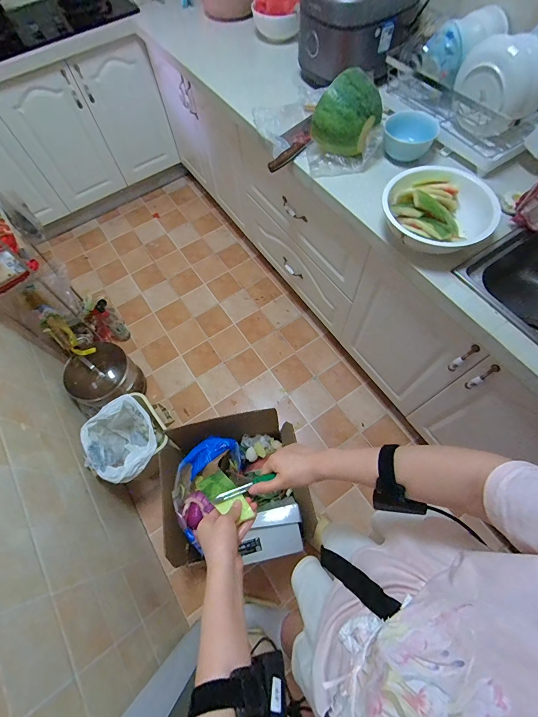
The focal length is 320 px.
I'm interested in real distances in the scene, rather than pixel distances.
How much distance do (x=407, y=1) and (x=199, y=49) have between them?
0.934 m

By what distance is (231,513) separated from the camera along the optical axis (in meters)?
0.479

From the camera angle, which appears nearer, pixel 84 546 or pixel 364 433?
pixel 84 546

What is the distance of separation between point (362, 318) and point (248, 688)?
0.972 m

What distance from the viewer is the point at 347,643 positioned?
38.7 centimetres

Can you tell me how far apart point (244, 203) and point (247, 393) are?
833 millimetres

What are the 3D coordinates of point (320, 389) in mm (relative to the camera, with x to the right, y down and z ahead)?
(220, 135, 1385)

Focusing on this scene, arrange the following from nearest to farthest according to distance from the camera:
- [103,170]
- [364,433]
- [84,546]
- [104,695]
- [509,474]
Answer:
[509,474] → [104,695] → [84,546] → [364,433] → [103,170]

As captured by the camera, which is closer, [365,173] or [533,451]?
[533,451]

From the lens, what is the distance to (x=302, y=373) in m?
1.409

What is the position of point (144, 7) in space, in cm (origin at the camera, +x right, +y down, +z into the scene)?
(-52.7, -148.4, 135.8)

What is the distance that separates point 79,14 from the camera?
4.428ft

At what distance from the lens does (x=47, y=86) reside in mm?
1316

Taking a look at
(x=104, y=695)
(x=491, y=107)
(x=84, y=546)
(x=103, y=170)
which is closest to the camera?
(x=104, y=695)

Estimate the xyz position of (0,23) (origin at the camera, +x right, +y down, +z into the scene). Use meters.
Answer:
(-1.046, -1.304, 1.250)

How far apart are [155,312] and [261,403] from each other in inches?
27.47

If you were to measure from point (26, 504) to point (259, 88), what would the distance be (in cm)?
168.5

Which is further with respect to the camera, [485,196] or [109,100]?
[109,100]

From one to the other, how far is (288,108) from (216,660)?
1.222m

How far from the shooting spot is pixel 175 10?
1336mm

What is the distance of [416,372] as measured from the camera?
102.1 centimetres

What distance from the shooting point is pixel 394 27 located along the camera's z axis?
91.9cm

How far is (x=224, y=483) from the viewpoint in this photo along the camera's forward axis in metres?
0.525
